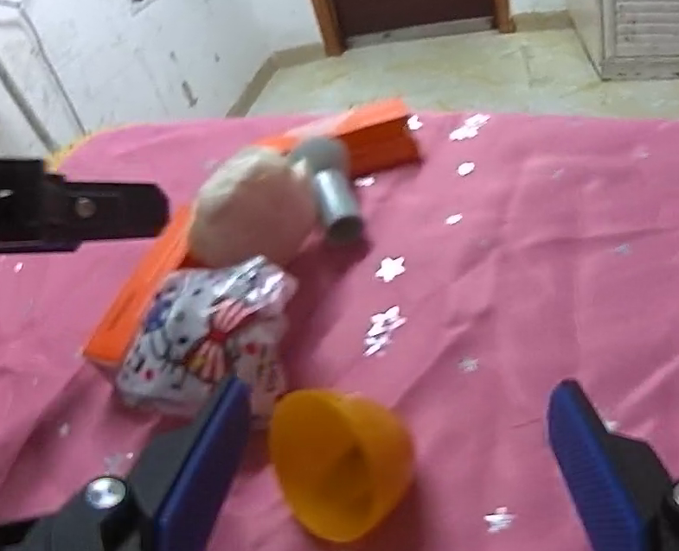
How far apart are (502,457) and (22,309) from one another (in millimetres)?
271

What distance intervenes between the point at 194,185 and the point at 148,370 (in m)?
0.165

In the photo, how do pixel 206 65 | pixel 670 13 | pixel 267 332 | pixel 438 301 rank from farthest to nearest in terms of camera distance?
pixel 206 65 > pixel 670 13 > pixel 438 301 > pixel 267 332

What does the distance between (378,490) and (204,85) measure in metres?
2.062

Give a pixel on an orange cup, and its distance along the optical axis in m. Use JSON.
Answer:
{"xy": [342, 464], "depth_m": 0.152}

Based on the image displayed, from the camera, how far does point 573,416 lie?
0.096 m

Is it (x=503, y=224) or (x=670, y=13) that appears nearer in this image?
(x=503, y=224)

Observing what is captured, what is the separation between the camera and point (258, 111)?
7.280ft

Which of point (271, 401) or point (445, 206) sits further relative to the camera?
point (445, 206)

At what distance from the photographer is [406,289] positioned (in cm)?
20.3

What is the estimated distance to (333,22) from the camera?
234.5 centimetres

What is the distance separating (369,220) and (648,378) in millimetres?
138

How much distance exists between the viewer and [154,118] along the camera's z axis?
1648 mm

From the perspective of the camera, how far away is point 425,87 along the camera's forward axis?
196.2 centimetres

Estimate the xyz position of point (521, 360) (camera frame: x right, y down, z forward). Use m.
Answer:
(0.059, 0.028, 0.166)

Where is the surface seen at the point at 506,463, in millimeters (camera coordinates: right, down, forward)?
(48, 56, 144)

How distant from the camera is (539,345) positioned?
0.552 ft

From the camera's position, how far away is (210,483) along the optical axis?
0.289 ft
